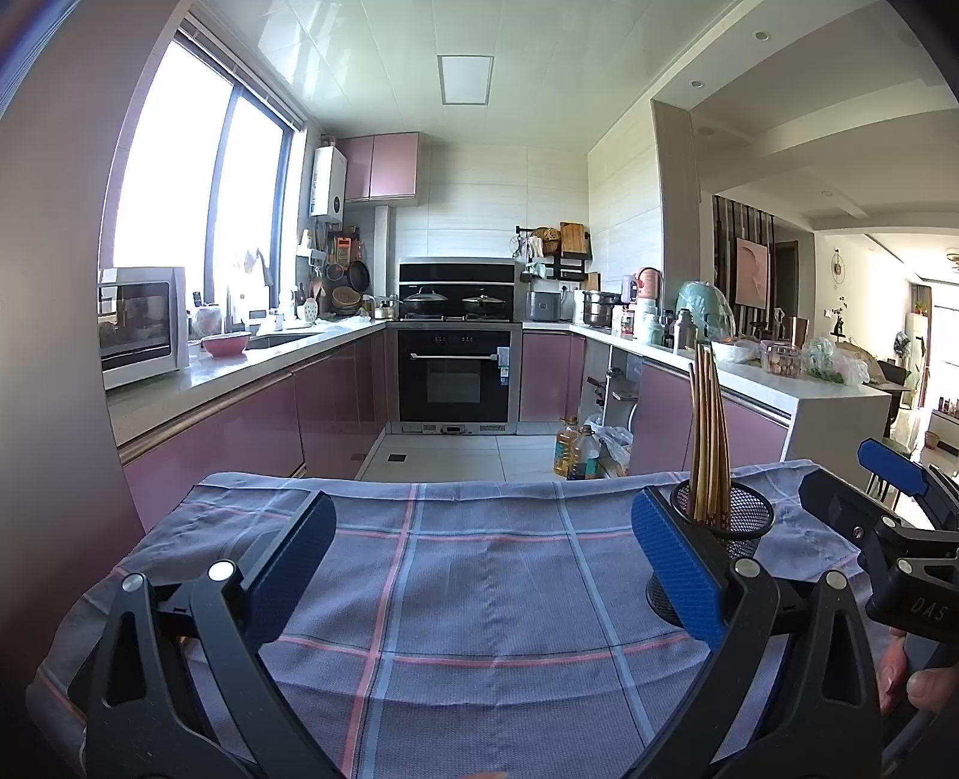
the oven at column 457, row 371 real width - 0.8 meters
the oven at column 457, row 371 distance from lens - 2.5 meters
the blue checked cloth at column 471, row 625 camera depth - 0.2 meters
